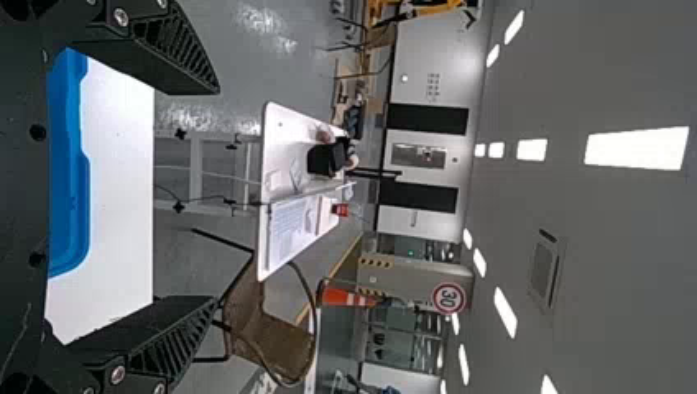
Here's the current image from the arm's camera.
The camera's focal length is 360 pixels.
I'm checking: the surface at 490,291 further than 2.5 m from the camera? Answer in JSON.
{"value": true}
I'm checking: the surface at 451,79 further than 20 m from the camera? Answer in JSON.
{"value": false}
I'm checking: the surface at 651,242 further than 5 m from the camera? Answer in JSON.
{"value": false}
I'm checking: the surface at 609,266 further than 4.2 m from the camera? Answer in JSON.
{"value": false}
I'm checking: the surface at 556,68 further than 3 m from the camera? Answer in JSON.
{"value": true}
